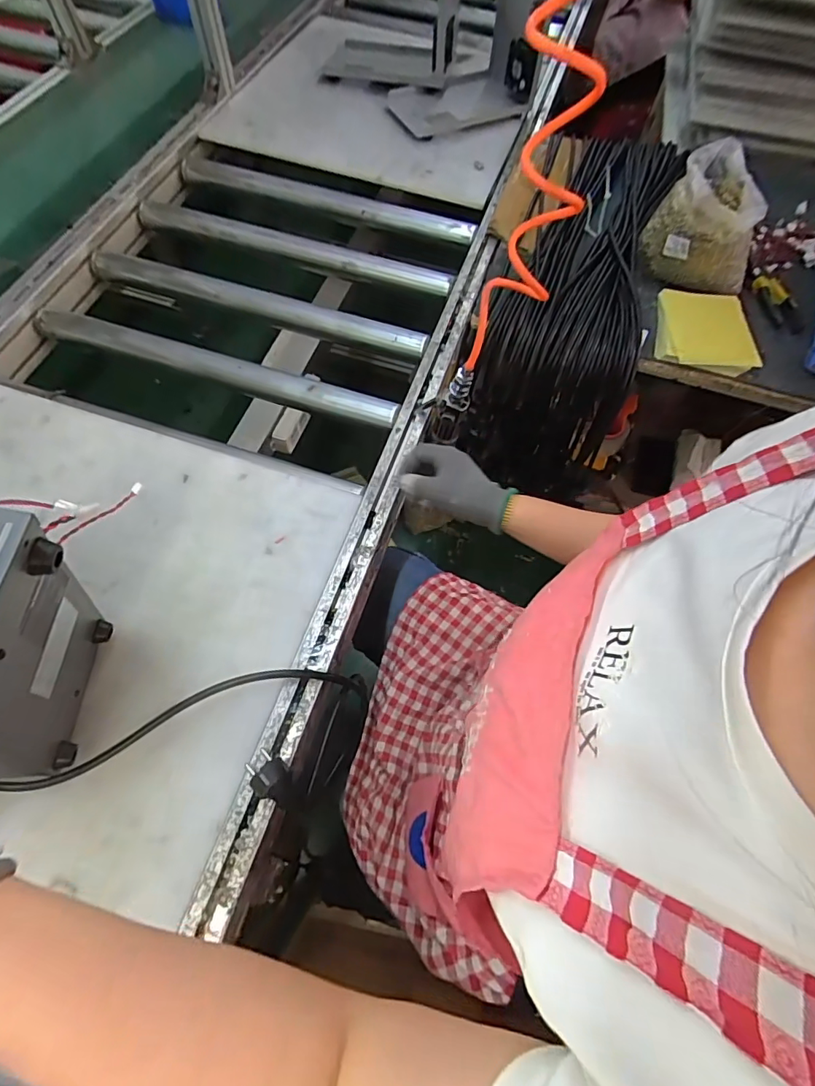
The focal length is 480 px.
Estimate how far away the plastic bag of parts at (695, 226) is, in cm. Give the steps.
Edge pixels: (732, 137), (683, 289)
True size: about 26.2 cm
Size in the image = sqrt((732 - 683)^2 + (289 - 137)^2) = 160 px
Distance = focal length * true size / size in the image = 480 * 26.2 / 160 = 78.6 cm
